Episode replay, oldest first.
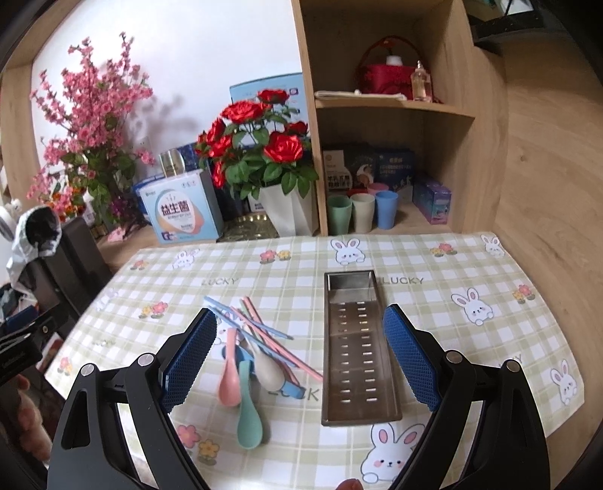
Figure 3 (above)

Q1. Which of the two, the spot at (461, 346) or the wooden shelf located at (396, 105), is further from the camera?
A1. the wooden shelf located at (396, 105)

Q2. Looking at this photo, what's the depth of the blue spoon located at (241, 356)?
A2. 33.5 cm

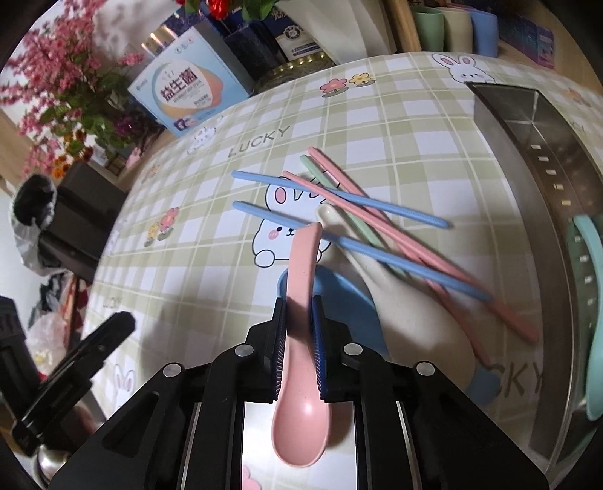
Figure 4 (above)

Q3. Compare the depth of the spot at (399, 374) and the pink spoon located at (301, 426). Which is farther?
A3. the pink spoon located at (301, 426)

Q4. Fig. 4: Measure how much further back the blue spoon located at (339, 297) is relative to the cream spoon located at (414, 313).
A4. 4.0 cm

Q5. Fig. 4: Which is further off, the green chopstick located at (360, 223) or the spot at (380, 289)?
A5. the green chopstick located at (360, 223)

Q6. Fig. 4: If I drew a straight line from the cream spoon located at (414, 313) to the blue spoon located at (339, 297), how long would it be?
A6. 4.9 cm

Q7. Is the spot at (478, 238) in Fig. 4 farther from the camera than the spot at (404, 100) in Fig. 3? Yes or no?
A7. no

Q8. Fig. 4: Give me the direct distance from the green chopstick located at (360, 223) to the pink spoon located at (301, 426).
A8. 13.2 cm

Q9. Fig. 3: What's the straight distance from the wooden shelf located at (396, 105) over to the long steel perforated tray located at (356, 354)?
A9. 50.1 cm

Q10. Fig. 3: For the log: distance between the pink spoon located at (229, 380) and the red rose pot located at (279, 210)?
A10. 43.0 cm

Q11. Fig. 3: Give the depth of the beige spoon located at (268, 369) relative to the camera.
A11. 29.7 cm

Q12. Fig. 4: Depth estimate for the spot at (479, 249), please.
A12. 11.3 cm

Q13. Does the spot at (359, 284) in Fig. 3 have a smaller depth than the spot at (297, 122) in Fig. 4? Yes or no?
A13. no

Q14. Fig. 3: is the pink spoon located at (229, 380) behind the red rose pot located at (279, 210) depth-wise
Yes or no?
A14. no

